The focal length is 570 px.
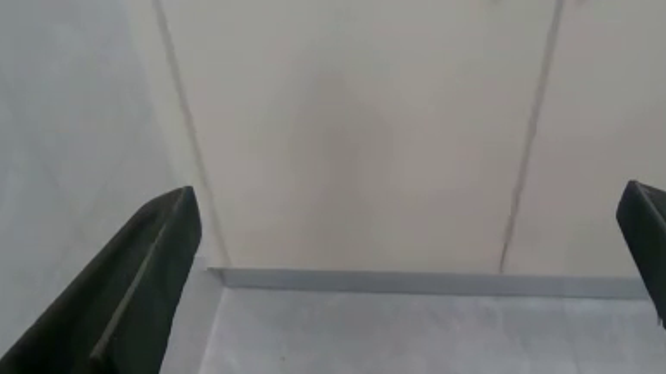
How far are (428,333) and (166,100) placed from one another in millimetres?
504

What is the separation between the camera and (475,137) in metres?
0.640

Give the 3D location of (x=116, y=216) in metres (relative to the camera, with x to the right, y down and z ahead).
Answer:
(-0.218, 0.031, 0.584)

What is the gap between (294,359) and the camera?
0.829 metres

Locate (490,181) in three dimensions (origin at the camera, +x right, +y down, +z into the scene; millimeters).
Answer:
(194, -6, 681)

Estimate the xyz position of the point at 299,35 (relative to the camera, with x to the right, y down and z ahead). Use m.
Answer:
(-0.032, -0.152, 0.584)

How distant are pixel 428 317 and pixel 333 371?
174mm

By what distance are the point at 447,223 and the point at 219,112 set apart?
0.317 m

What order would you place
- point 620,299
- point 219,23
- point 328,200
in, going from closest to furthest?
point 219,23
point 328,200
point 620,299

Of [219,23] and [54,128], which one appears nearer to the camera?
[54,128]

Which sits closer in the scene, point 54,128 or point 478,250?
point 54,128

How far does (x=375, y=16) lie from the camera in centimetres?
56.2

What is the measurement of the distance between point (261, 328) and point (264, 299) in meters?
0.056

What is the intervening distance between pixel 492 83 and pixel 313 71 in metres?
0.190

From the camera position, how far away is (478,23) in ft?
1.823

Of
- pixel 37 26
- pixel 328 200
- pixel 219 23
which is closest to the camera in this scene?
pixel 37 26

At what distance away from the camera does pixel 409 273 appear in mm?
805

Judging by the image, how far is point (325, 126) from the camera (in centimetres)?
65.1

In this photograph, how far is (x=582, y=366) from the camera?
790 millimetres

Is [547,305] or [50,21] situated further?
[547,305]

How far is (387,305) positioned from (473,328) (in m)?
0.141

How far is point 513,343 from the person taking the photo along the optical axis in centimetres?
82.7

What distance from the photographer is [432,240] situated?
0.755 metres
